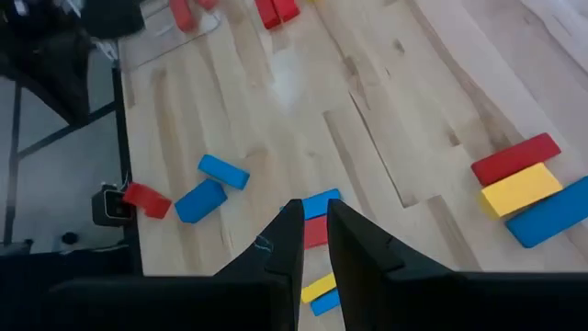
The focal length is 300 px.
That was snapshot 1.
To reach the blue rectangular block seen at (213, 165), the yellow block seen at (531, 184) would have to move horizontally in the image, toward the left.
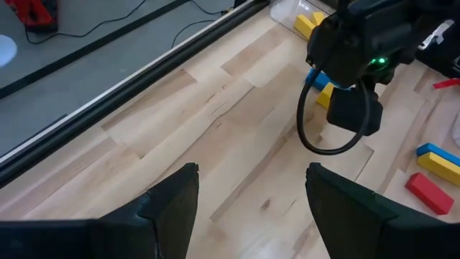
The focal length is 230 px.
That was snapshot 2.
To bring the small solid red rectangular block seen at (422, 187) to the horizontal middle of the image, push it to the left.
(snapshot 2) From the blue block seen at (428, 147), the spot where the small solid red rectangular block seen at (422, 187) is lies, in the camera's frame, 3.0 cm left, 6.0 cm down and 2.3 cm back.
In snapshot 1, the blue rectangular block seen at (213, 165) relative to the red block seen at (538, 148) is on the left.
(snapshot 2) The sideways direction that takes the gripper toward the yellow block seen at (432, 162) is right.
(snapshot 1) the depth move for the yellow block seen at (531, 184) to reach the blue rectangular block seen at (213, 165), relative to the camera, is farther
